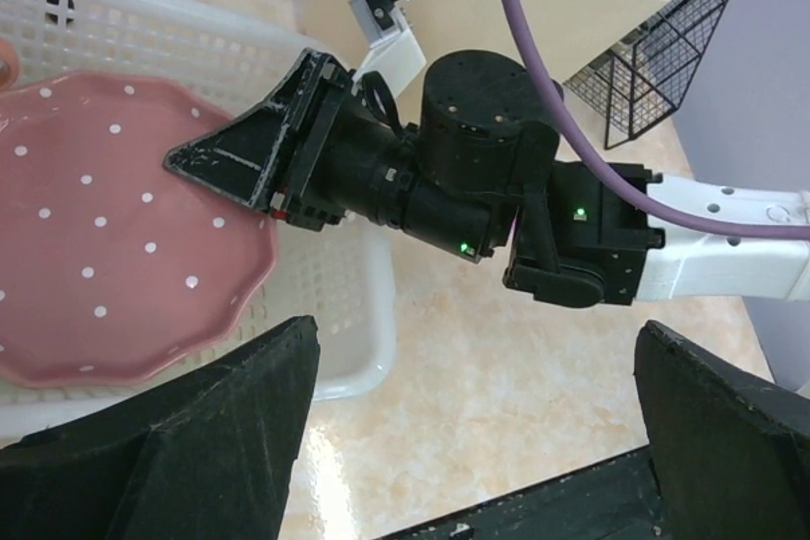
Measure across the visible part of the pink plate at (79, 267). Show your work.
True size ≈ 18.9 cm
Edge pixels: (16, 88), (138, 381)
Size in pixels = √((138 − 16)² + (381 − 88)²) = 317 px
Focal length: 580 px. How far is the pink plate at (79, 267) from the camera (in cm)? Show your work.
Distance from the camera = focal length × true size ÷ size in pixels = 580 × 18.9 ÷ 317 = 34.6 cm
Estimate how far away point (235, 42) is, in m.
0.397
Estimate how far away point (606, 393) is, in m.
0.621
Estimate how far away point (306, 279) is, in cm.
42.3
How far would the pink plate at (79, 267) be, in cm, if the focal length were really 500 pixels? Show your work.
Distance from the camera = focal length × true size ÷ size in pixels = 500 × 18.9 ÷ 317 = 29.8 cm
